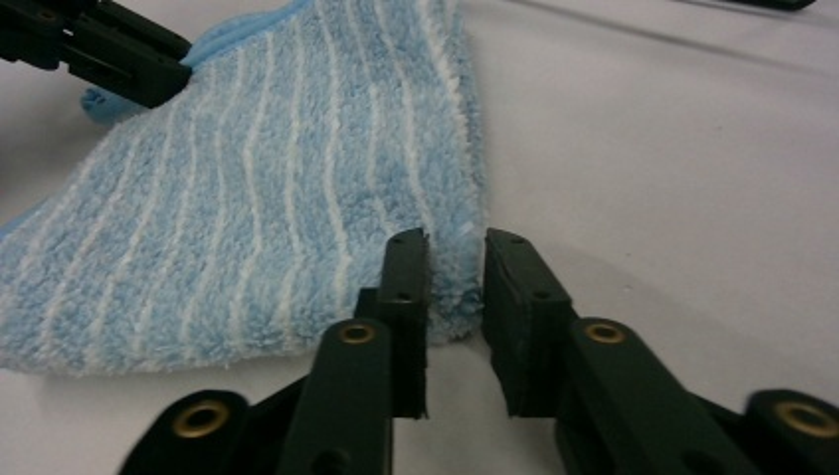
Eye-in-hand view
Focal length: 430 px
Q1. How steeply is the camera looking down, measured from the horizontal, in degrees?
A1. 56 degrees.

